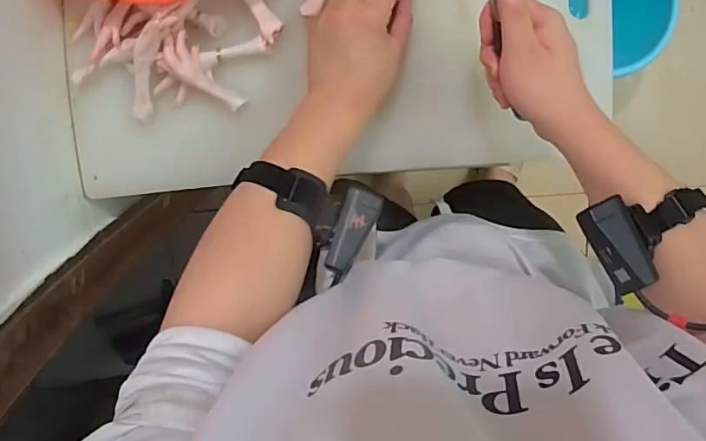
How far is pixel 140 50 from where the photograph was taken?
476 mm

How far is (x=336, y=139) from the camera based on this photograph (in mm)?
429

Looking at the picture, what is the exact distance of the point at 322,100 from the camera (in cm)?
44.1

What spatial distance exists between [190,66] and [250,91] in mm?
71

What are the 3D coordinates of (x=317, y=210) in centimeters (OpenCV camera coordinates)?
(-2.8, -0.8, 42.3)

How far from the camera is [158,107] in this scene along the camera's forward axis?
53.0 cm

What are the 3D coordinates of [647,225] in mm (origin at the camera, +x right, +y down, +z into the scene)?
(212, 4, 343)

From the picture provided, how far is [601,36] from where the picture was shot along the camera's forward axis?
19.66 inches

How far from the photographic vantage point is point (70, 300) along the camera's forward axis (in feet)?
1.776

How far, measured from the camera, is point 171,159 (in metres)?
0.556

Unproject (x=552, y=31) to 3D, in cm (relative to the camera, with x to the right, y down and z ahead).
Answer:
(14.8, -14.7, 37.0)

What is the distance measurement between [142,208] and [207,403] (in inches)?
21.18

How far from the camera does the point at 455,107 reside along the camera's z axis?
0.516m

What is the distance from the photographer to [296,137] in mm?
429

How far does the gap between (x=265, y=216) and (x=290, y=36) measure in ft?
0.748
